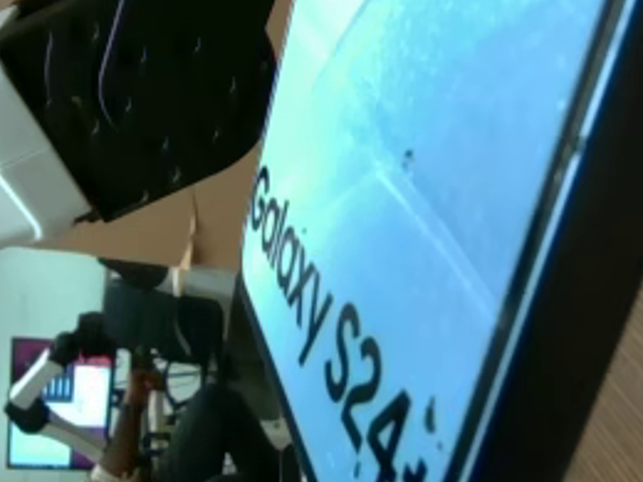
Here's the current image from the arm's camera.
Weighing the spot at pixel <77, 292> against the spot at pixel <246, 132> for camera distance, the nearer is the spot at pixel <246, 132>.
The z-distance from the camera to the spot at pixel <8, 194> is 226 mm.
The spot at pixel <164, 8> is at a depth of 203 mm.
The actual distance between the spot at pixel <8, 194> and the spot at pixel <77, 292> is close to 3512 mm.
